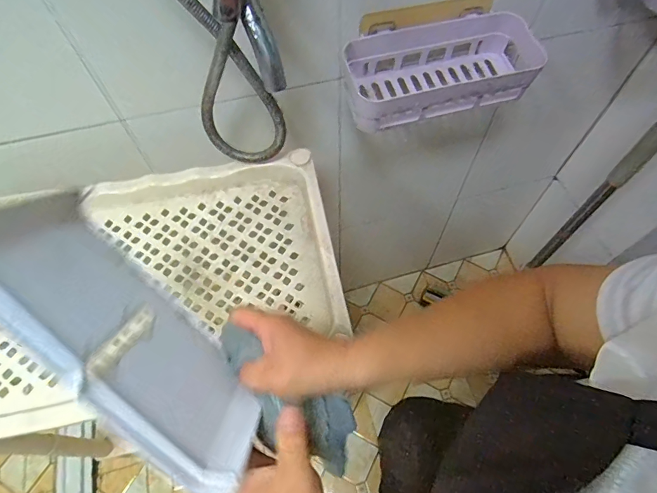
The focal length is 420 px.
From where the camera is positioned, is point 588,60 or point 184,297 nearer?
point 184,297

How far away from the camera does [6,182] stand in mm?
648

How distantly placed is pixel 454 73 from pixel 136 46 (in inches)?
17.15

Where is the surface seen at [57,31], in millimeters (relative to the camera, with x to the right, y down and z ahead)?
(-292, -233, 453)

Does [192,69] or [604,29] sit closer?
[192,69]

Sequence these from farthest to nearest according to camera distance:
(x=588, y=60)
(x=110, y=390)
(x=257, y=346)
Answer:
(x=588, y=60), (x=257, y=346), (x=110, y=390)

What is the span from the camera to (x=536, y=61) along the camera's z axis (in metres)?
0.596

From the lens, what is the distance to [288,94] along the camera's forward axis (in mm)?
642

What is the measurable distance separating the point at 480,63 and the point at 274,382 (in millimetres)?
539

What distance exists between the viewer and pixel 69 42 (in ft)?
1.526

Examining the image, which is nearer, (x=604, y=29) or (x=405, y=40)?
(x=405, y=40)

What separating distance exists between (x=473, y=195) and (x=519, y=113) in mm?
328

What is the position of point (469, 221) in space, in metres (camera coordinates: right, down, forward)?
(0.442, -0.081, 1.281)

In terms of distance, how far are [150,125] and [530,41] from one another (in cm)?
56.0

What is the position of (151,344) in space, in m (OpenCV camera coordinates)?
(-0.128, 0.071, 0.316)

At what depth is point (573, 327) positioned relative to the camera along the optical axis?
333mm

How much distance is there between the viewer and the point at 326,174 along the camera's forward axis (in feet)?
2.668

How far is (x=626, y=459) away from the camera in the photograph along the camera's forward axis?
20.0cm

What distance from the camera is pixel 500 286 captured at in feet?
1.192

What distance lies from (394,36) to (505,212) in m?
0.832

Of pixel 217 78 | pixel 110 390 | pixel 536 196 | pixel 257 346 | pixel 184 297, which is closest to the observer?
pixel 110 390

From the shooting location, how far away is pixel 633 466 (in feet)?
0.651

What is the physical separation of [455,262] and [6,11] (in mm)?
1284
